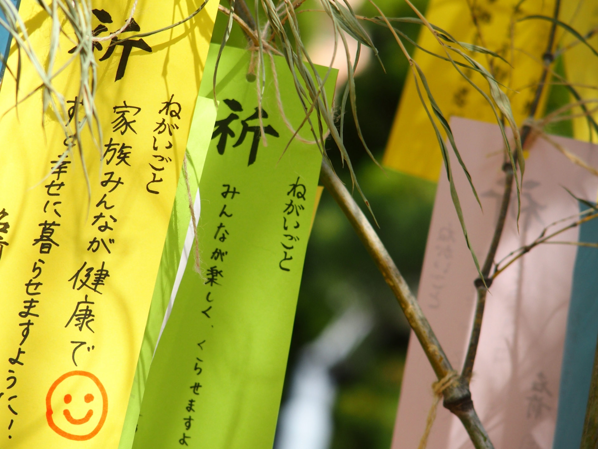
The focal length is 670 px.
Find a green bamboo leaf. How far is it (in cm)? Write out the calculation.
Location: (451, 179)
Opposite edges: (413, 74), (485, 284)
Size in pixels = √((485 - 413)² + (284 - 74)²) = 222 px
Real size ≈ 11.0 cm
Distance = focal length · real size / size in pixels = 670 · 11.0 / 222 = 33.2 cm
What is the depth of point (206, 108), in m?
0.425
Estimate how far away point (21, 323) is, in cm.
37.5
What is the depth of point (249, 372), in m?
0.420
